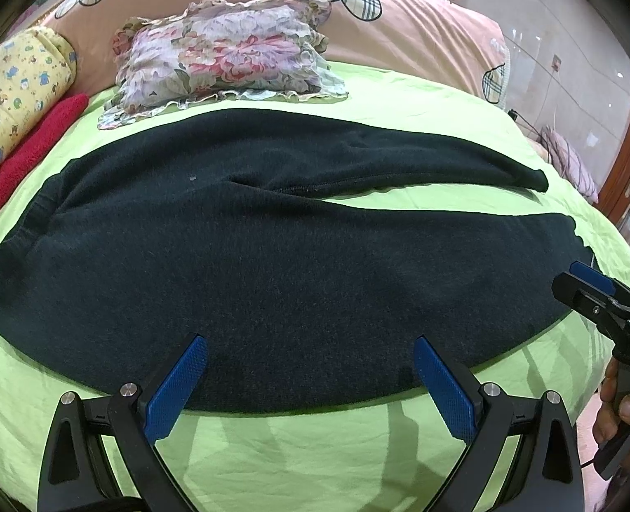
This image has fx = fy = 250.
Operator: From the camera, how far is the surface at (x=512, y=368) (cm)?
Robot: 12.2 centimetres
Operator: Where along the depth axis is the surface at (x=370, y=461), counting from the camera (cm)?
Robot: 9.5 centimetres
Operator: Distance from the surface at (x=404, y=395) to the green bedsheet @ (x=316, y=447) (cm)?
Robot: 5.5 centimetres
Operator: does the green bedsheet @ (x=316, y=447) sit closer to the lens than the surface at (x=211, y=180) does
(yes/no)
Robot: yes
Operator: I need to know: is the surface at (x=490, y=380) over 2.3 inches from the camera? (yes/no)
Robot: yes
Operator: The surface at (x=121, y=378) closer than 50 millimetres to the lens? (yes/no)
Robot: no
